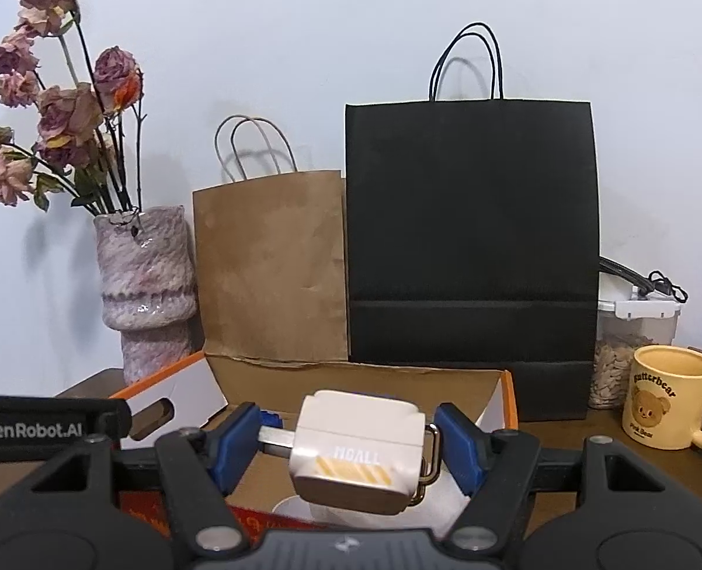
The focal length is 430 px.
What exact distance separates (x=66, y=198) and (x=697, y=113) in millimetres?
1006

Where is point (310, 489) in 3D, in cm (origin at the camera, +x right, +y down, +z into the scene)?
(-1.2, 6.3, 12.3)

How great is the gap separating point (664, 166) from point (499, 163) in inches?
10.92

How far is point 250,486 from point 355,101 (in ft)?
1.486

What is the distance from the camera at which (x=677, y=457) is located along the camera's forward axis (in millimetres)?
296

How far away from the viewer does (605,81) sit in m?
0.446

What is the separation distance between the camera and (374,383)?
1.369 feet

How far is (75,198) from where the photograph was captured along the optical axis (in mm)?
477

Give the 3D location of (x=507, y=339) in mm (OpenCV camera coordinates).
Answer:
(157, 53, 413)

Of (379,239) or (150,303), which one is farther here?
(150,303)

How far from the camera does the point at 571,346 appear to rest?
1.302 ft

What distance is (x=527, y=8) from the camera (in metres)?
0.449

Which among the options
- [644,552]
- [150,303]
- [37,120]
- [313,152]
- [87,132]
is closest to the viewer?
[644,552]

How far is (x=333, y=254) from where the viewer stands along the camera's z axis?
1.616 ft

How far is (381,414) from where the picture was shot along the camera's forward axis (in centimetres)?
13.2

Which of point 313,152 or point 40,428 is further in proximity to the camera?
point 313,152

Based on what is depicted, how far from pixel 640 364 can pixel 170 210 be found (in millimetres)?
555

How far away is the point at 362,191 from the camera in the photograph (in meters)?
0.427

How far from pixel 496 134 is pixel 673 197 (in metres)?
0.292

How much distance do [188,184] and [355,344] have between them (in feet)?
1.127

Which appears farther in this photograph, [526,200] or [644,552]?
[526,200]

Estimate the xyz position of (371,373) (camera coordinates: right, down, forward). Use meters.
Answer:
(0.020, 0.086, 0.416)

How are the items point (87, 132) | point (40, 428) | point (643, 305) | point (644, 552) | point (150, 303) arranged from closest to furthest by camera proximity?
point (644, 552), point (40, 428), point (643, 305), point (87, 132), point (150, 303)
